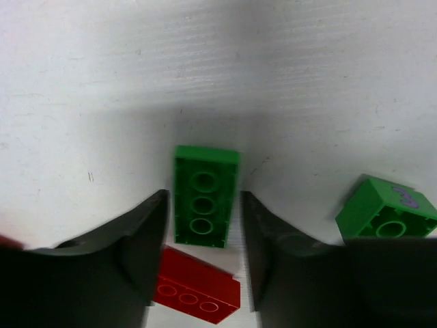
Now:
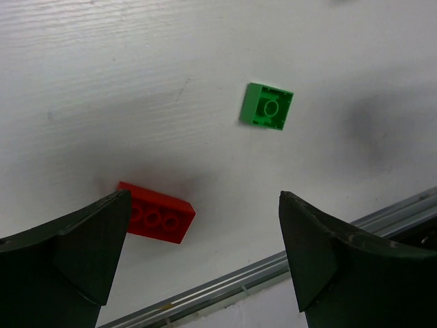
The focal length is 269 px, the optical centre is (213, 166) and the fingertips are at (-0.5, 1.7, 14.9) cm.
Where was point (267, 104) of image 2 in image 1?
[387, 224]
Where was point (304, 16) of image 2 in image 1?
out of view
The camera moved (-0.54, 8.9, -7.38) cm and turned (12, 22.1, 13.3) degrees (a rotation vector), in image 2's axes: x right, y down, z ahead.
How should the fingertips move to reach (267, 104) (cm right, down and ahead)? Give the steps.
Same point in image 1: (387, 224)
Lens distortion: small
Corrected for the turn = (387, 224) rotated by (-12, -22.1, -13.3) degrees = (283, 245)
Parallax in y = 245 - 104 = 141 px
Pixels from centre = 245 - 166 = 79 px
Depth = (focal length × move down - pixels from centre × move ahead) / parallax = (269 × 8.9 - 79 × (-7.38)) / 141 = (2394.1 - (-583.02)) / 141 = 2977.12 / 141 = 21.1 cm
Right of the camera = (x - centre x) × depth / focal length = (267 - 213) × 21.1 / 269 = 4.2 cm
Down from the camera = (y - centre y) × depth / focal length = (104 - 166) × 21.1 / 269 = -4.9 cm
From the fingertips = (right, down, depth) - fingertips = (4.2, -4.9, 21.1) - (-0.5, 1.7, 14.9) = (4.7, -6.6, 6.2) cm
Between the fingers? no
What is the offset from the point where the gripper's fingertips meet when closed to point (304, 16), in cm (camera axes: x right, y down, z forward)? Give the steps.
Same point in image 1: out of view, so can't triangulate
Depth by eye ≈ 21.8 cm
Right of the camera ≈ 7.5 cm
Down from the camera ≈ -12.4 cm
From the fingertips = (right, down, depth) - fingertips = (7.5, -12.4, 21.8) - (-0.5, 1.7, 14.9) = (8.0, -14.1, 6.9) cm
Between the fingers? no
